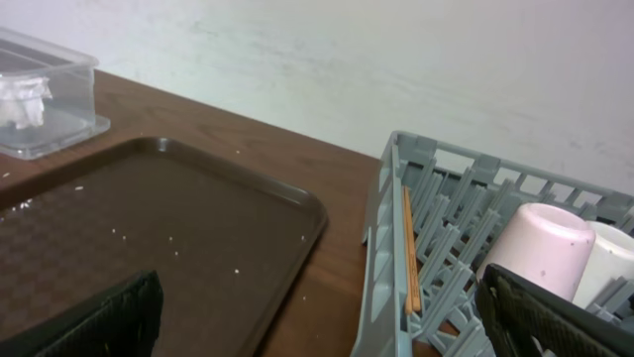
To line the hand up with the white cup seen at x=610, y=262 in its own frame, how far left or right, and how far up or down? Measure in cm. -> right: 27.3, down: 12.3
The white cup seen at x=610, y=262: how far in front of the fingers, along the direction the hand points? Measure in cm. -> 16.5
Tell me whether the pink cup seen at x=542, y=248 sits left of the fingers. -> no
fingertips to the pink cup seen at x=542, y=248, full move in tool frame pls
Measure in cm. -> right: 18.3, down: 8.8, forward: 14.0
